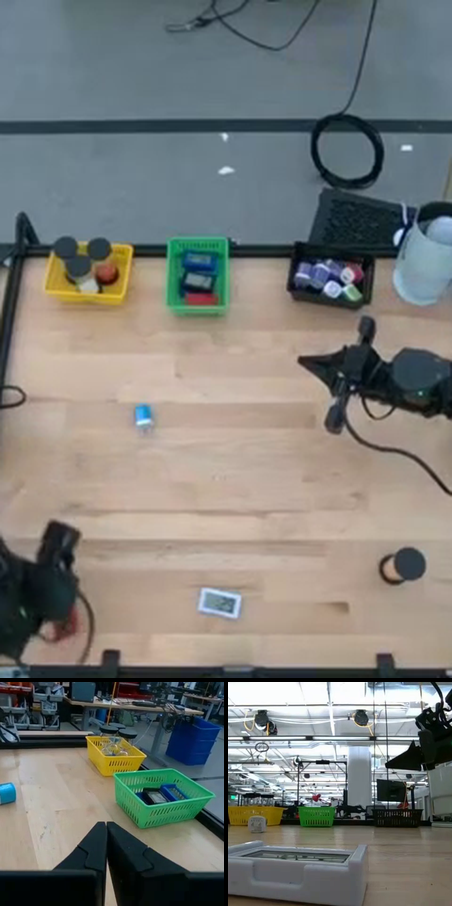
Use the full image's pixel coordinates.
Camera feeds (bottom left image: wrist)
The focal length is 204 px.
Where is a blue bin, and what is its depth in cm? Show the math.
Pixel: (194, 739)
Edges: (172, 731), (211, 749)
Apparent size = √((211 - 172)² + (749 - 731)²) = 43 px
Actual size ≈ 58.1 cm
Distance = focal length × actual size / apparent size = 204 × 58.1 / 43 = 275.6 cm
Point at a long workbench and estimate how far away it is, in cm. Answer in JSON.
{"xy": [147, 708], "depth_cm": 223.5}
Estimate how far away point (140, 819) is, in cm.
32.5
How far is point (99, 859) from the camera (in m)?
0.066
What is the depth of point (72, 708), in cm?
350.0
